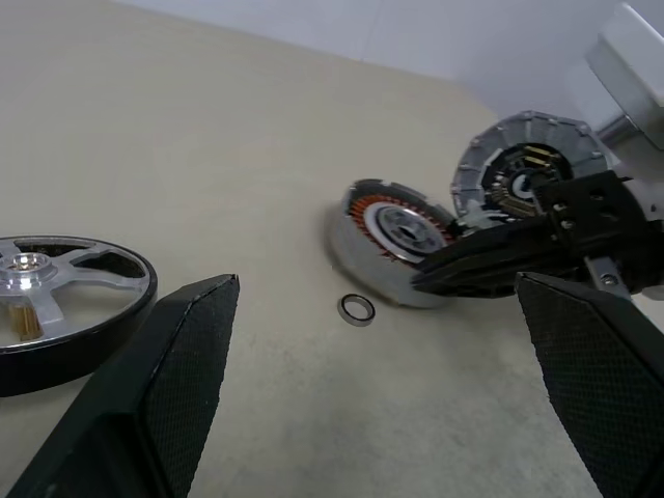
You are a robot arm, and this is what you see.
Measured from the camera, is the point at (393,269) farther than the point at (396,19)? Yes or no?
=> No
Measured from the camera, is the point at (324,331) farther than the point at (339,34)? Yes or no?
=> No
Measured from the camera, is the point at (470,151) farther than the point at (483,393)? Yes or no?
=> Yes
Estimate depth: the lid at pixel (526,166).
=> About 210 mm
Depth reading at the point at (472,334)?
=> About 222 mm
